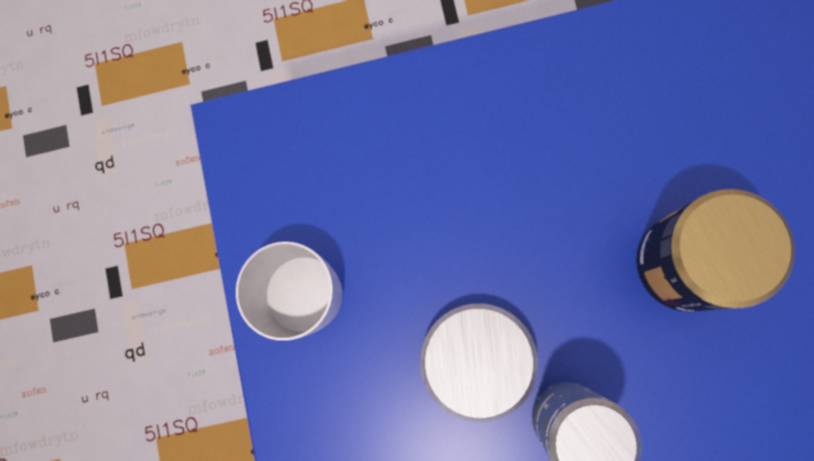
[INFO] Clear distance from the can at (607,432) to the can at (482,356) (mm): 9
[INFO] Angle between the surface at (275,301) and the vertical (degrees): 90
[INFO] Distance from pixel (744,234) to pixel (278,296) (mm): 336
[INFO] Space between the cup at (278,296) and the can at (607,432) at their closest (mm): 161
